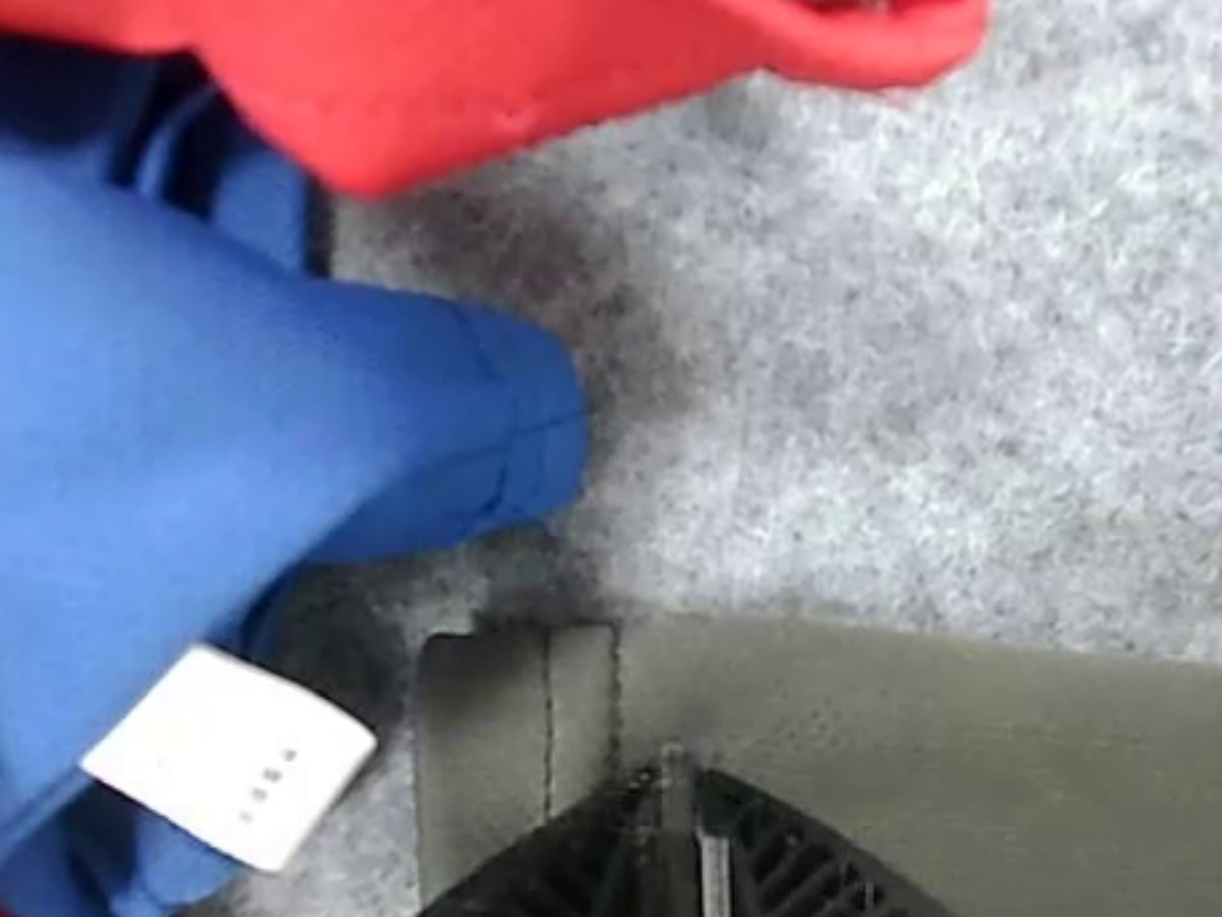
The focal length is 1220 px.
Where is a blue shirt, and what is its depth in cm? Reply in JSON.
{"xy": [156, 459], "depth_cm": 8.1}
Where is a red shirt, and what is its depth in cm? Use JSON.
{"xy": [531, 38], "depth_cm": 7.5}
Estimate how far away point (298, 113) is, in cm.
7.9
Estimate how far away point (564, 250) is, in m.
0.122
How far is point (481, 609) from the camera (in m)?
0.125
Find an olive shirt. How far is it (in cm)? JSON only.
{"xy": [1118, 862], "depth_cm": 12.3}
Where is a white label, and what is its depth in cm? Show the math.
Position in the image: (229, 760)
Opposite edges: (142, 700), (327, 808)
Apparent span = √((327 - 142)² + (808 - 700)²) = 214 px
Physical span ≈ 1.5 cm
Depth = focal length · physical span / apparent span = 1220 · 1.5 / 214 = 8.6 cm
